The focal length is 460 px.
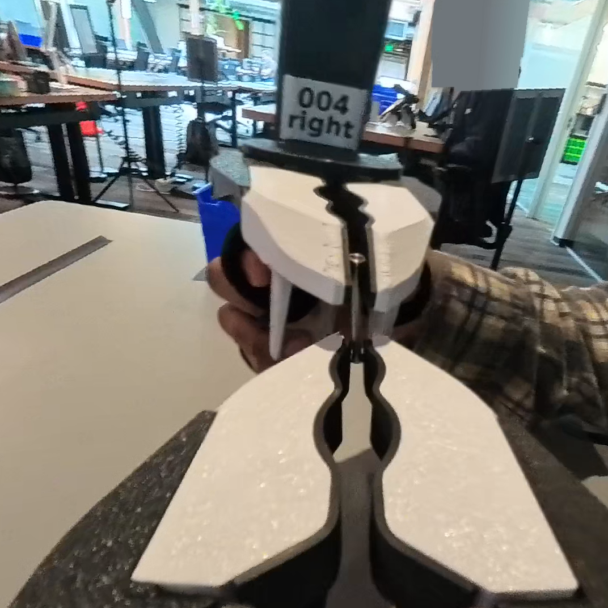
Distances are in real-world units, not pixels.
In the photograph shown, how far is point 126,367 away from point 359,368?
0.208m

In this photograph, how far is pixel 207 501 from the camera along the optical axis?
0.074 metres

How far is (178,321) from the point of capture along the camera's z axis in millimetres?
503

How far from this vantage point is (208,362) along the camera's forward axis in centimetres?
43.7

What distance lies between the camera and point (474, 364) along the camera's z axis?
0.894 feet

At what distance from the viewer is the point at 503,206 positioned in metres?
1.906

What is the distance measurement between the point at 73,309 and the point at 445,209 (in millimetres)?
1717

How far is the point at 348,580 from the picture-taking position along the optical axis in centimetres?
23.5

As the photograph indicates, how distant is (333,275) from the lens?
0.389 feet

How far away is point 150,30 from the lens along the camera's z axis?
445.6 cm

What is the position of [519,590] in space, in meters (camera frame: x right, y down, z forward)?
(0.030, 0.039, 0.055)

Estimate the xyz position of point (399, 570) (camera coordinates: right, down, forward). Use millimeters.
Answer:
(15, 41, 63)

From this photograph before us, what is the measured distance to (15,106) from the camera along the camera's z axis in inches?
94.10

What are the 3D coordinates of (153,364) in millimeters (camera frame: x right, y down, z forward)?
(-131, 58, 424)

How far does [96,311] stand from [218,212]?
0.583 feet
